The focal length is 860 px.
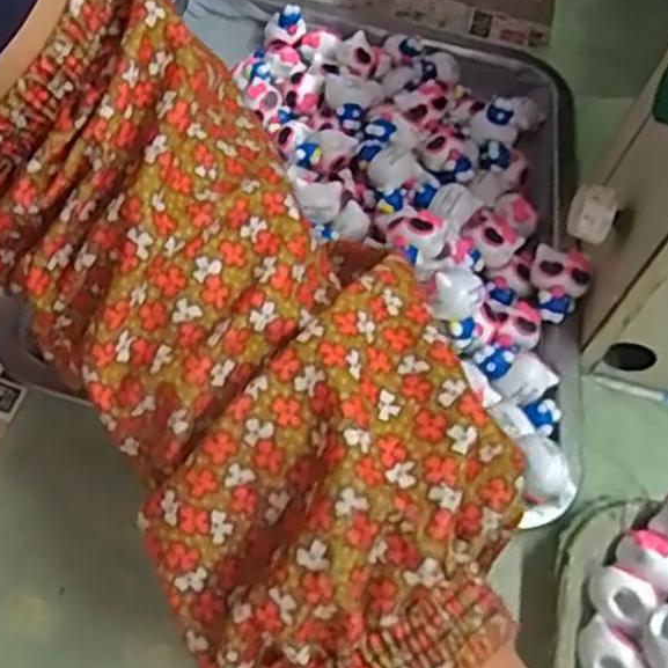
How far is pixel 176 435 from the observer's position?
243mm

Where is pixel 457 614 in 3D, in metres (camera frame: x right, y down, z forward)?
(0.030, 0.071, 0.245)

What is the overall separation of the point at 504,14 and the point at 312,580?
489 mm

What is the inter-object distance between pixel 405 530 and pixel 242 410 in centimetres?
5.0

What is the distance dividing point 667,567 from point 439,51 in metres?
0.308

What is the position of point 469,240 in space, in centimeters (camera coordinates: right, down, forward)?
(6.4, -4.7, 43.0)

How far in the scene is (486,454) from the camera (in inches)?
9.79

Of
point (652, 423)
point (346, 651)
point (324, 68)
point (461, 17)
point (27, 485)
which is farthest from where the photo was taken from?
point (461, 17)

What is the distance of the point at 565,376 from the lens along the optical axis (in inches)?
16.28

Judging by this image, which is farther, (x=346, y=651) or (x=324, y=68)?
(x=324, y=68)

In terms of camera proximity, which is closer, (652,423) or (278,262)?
(278,262)

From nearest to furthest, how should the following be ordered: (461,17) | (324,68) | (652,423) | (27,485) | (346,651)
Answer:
(346,651)
(27,485)
(652,423)
(324,68)
(461,17)

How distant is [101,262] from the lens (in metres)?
0.243

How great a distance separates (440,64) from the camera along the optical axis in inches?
20.63

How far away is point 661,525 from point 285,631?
20.0 cm

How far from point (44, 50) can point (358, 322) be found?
0.119 metres

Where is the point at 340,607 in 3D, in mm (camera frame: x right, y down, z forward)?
(0, 65, 224)

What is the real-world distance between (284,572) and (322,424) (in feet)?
0.123

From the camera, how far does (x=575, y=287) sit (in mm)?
425

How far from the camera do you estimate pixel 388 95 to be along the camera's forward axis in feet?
1.626

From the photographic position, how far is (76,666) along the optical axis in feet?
1.065

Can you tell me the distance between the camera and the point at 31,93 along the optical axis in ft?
0.758

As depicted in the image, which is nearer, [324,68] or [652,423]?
[652,423]
